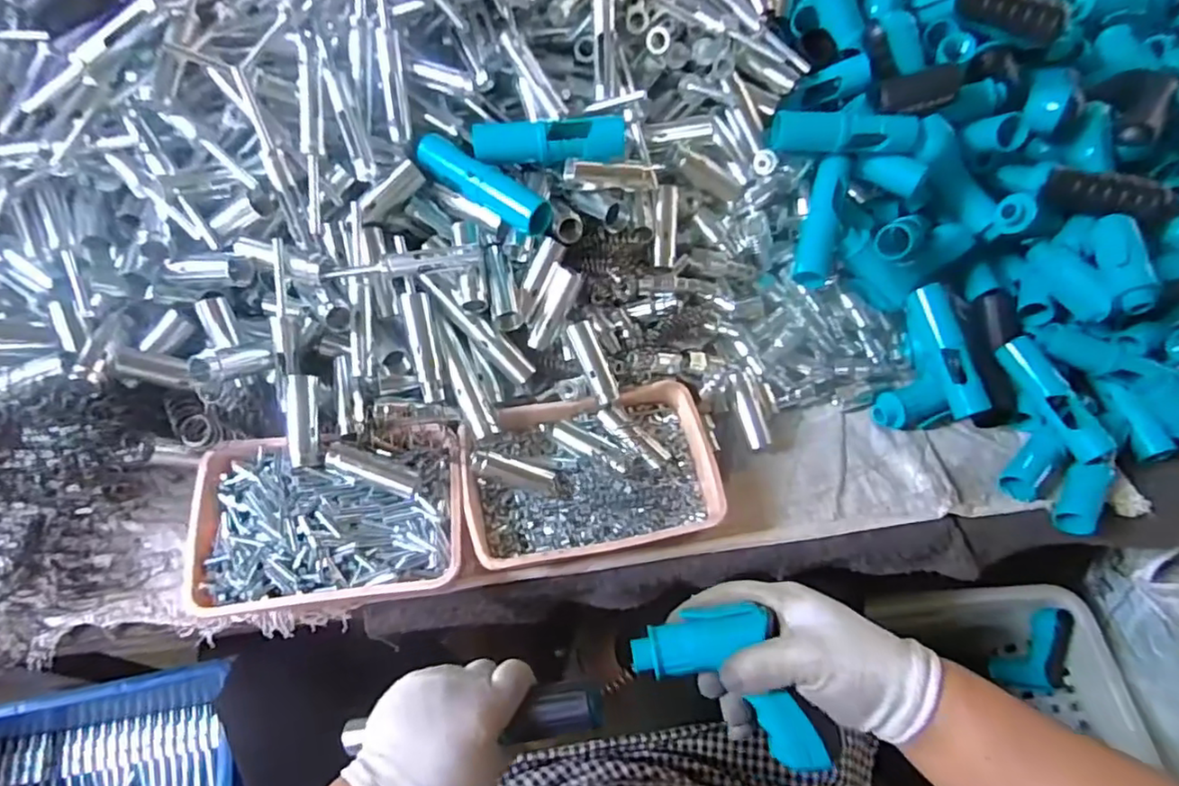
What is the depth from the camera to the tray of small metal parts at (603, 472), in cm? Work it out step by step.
Edge pixels: (463, 499), (716, 453)
Physical size across the line of sight ≈ 21.6 cm
Size in the image = √((716 - 463)² + (499 - 453)²) = 257 px
Focal length ≈ 630 px
Depth = focal length × physical size / size in the image = 630 × 21.6 / 257 = 52.9 cm
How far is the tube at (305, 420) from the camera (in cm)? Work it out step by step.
Edge pixels: (299, 374), (303, 468)
Physical size across the line of sight ≈ 7.4 cm
Size in the image = √((303 - 299)² + (468 - 374)²) = 94 px
Depth = focal length × physical size / size in the image = 630 × 7.4 / 94 = 49.6 cm
